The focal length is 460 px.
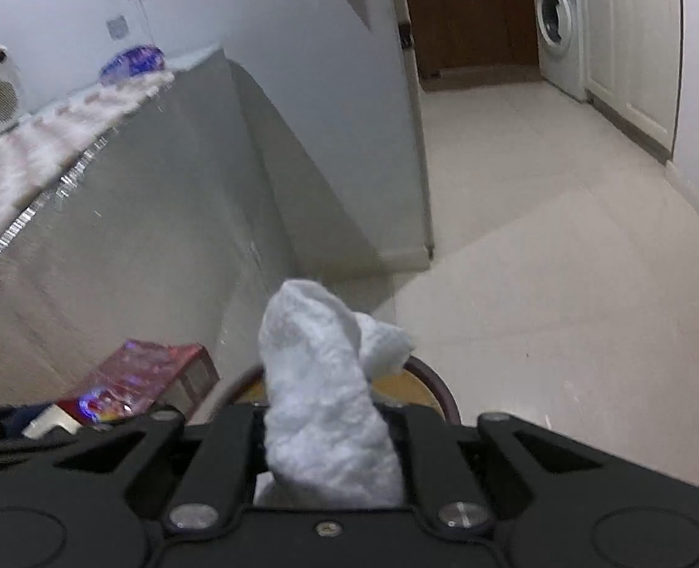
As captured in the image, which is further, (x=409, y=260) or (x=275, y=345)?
(x=409, y=260)

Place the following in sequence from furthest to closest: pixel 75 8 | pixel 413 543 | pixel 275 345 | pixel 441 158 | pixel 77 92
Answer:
pixel 441 158
pixel 77 92
pixel 75 8
pixel 275 345
pixel 413 543

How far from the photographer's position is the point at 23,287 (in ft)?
1.051

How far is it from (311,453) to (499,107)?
2552 mm

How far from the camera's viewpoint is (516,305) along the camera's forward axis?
1.180 m

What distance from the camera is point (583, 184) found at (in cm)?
157.2

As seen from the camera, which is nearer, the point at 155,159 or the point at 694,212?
the point at 155,159

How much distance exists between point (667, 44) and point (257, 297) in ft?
5.579

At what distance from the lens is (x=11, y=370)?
29.5 centimetres

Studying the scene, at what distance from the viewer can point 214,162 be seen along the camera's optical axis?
2.550 feet

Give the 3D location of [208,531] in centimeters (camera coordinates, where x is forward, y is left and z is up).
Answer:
(5.3, 1.8, -3.3)

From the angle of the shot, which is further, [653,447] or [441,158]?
[441,158]

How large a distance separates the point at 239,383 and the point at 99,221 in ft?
0.764

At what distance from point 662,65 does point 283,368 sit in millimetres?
1941

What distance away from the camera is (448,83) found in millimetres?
2778

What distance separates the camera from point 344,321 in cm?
10.7

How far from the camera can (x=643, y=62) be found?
1.463 metres

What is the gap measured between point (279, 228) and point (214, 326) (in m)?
0.481

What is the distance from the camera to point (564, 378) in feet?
3.187

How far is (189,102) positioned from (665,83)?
1.702 metres

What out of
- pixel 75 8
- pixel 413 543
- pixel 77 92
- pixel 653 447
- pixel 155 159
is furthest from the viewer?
pixel 77 92

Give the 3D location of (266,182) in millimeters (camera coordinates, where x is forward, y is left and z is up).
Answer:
(1082, 199, 245)

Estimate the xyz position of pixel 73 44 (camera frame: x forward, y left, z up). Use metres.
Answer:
(0.923, 0.720, 0.625)
